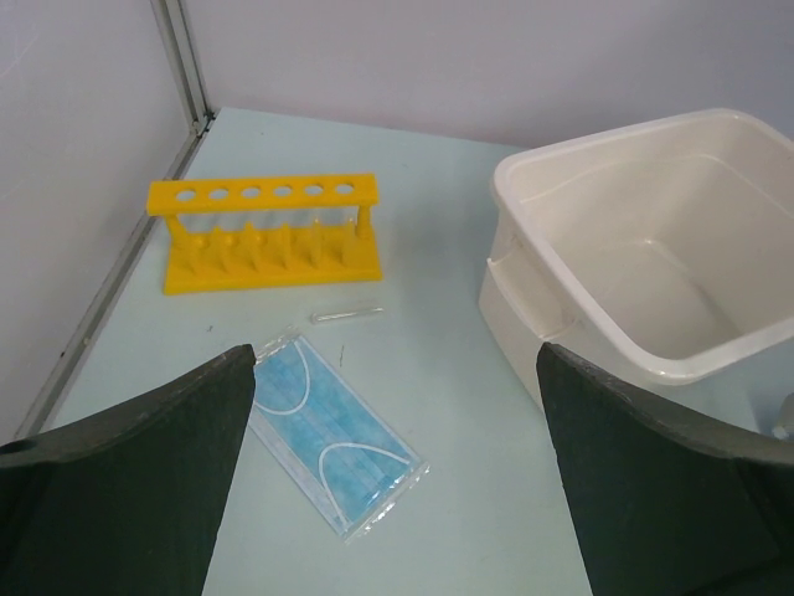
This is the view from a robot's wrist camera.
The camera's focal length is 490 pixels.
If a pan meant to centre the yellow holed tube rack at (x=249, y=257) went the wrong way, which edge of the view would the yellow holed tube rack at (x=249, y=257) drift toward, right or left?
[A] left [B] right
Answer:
[A] left
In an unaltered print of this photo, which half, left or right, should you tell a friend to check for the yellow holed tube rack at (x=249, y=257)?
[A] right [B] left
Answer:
[B] left
